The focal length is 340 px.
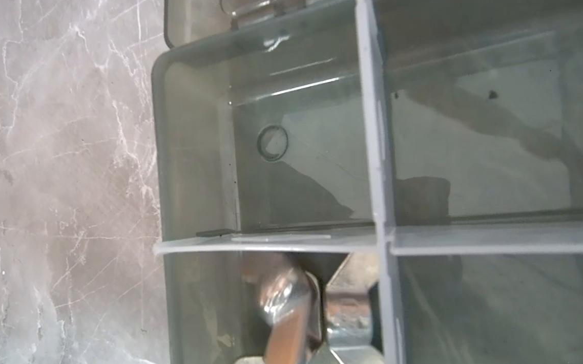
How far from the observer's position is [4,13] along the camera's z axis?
0.755 feet

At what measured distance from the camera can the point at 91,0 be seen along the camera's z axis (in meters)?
0.202

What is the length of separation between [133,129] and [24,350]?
0.166m

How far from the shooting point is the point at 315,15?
0.109m

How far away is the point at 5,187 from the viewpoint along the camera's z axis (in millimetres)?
224

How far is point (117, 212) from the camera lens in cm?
18.9

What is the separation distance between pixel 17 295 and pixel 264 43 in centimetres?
23.4

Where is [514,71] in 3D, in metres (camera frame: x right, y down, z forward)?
(0.075, -0.035, 0.129)

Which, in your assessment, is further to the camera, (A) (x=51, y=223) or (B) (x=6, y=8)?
(B) (x=6, y=8)

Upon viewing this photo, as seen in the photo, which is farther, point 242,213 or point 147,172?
point 147,172

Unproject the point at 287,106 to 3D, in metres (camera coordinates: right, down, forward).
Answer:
(-0.003, -0.031, 0.155)

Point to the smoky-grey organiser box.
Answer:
[162, 144]

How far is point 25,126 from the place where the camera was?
0.718 ft

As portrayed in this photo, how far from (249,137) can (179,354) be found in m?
0.091

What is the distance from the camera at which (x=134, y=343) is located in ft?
0.593

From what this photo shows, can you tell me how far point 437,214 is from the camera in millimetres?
134

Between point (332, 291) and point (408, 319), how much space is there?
0.106ft

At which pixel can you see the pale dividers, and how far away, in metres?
(374, 118), 0.088 metres

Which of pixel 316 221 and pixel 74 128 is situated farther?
pixel 74 128
